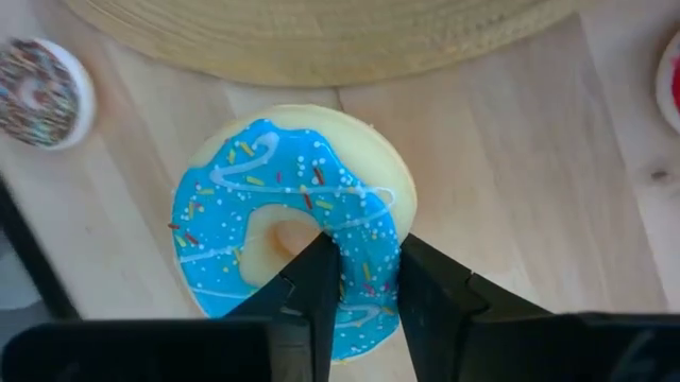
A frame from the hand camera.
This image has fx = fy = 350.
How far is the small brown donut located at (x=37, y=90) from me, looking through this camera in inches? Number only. 5.8
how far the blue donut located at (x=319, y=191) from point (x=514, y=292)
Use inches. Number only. 4.1
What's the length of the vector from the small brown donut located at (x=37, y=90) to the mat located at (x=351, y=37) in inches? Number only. 5.4
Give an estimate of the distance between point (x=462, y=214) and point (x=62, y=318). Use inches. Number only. 9.0
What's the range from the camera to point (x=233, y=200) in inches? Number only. 3.7
